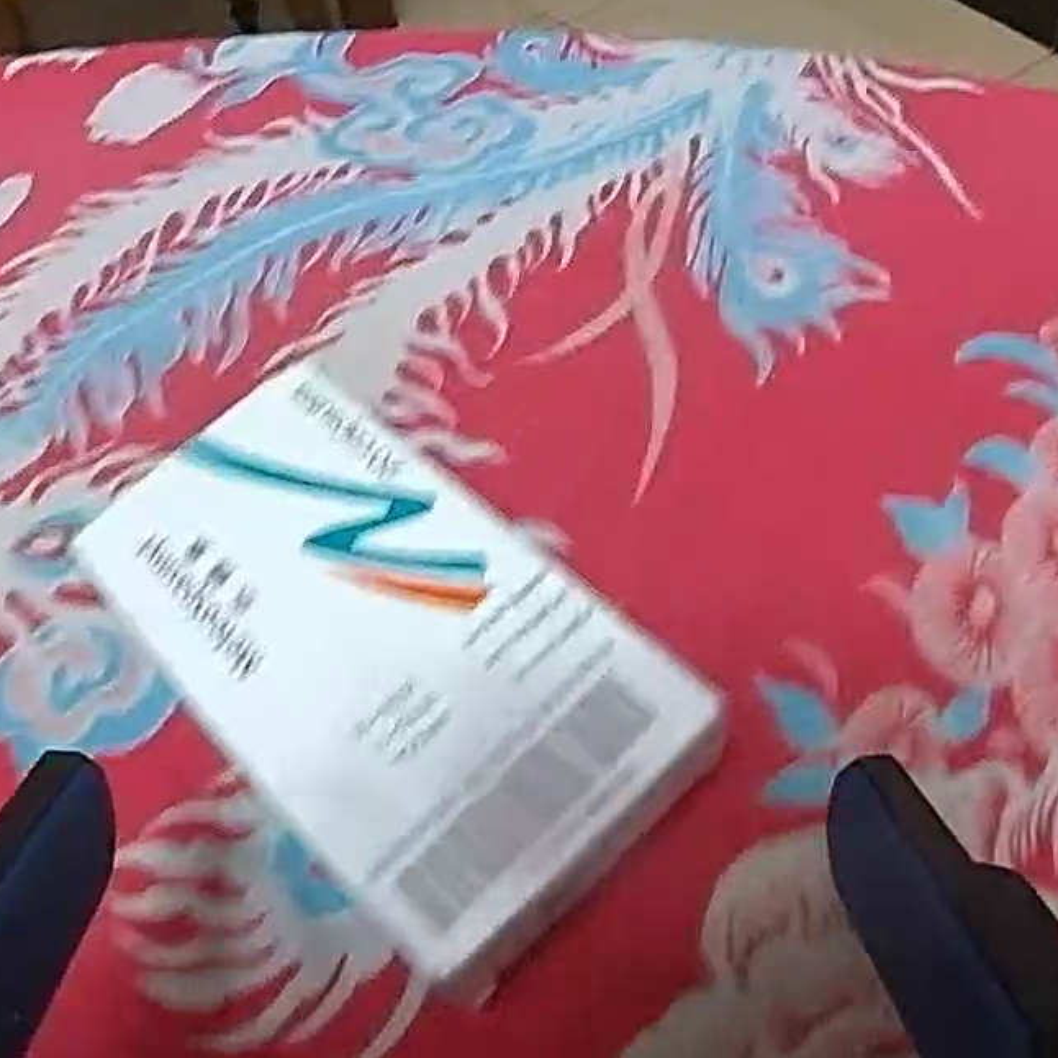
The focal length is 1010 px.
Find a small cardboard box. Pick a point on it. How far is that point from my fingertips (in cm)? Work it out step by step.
Where the fingertips would meet: pixel (485, 770), depth ~ 12.9 cm
Small cardboard box: pixel (406, 669), depth ~ 12.8 cm
Ahead = object depth - fingertip depth = 12.8 - 12.9 = -0.1 cm
Right of the fingertips ~ -1.0 cm
Down from the fingertips ~ -1.4 cm
Straight-line distance = sqrt(ahead**2 + right**2 + down**2) = sqrt((-0.1)**2 + (-1.0)**2 + (-1.4)**2) = 1.7 cm
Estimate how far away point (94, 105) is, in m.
0.27
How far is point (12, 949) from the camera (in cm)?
8.4
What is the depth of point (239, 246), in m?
0.21
